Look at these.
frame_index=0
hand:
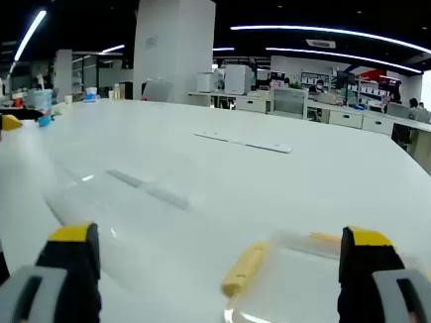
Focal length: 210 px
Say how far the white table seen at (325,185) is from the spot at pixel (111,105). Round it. about 144 centimeters
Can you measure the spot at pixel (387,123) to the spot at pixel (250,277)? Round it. about 252 centimeters
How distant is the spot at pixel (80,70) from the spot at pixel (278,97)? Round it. about 583 centimeters
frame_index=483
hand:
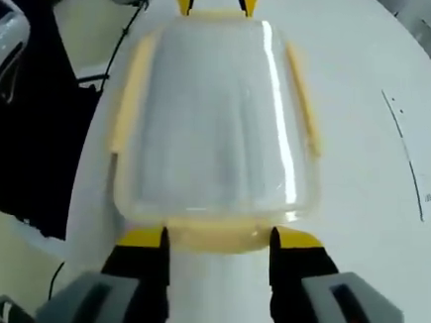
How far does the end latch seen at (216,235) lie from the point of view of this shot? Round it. about 12 centimeters
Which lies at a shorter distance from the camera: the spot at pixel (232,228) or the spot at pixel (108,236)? the spot at pixel (232,228)
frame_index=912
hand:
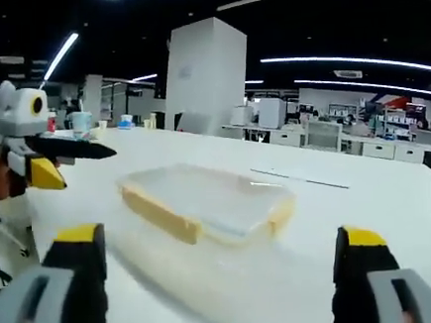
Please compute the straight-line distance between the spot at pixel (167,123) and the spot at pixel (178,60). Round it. about 119 centimeters
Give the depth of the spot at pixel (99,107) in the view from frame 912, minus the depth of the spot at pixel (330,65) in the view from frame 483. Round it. 521 centimeters
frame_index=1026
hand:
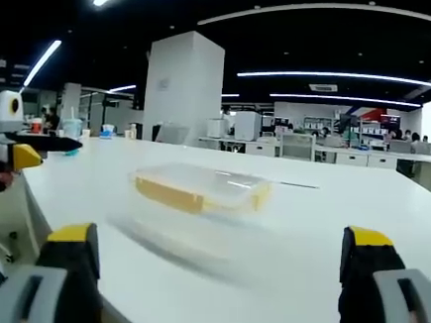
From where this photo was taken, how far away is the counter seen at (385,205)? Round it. about 38 centimeters
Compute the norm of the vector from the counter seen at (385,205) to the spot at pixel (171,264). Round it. about 50 centimeters
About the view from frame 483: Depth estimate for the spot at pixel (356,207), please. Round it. about 25 centimeters
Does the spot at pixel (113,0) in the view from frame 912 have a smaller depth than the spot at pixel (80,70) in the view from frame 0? yes
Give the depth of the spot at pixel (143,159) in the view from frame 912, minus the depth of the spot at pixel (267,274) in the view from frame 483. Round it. 49 centimeters
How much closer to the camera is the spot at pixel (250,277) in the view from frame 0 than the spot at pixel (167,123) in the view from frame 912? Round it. 356 centimeters
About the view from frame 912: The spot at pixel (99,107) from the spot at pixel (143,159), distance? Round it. about 612 centimeters
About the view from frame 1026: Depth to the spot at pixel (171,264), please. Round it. about 22 centimeters
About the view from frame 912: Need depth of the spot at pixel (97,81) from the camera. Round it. about 537 centimeters
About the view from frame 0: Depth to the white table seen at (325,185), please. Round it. about 35 centimeters
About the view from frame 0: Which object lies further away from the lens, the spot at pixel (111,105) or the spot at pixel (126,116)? the spot at pixel (111,105)
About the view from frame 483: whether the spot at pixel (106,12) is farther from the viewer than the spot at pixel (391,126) yes
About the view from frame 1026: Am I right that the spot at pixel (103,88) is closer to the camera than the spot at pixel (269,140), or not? no
